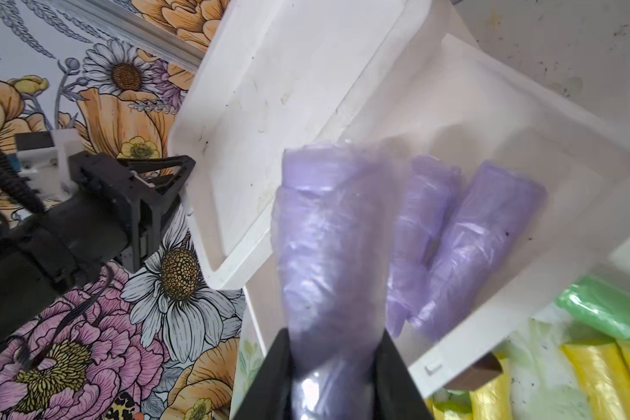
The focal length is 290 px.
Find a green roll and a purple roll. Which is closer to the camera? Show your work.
Green roll: at (606, 308), depth ≈ 23.2 cm
Purple roll: at (503, 200), depth ≈ 16.2 cm
Compare the depths: 16.2 < 23.2
Closer: purple roll
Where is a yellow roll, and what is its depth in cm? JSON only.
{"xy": [594, 358], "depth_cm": 23.2}
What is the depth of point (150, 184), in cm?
28.6
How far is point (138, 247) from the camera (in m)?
0.260
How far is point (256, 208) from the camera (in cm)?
24.1
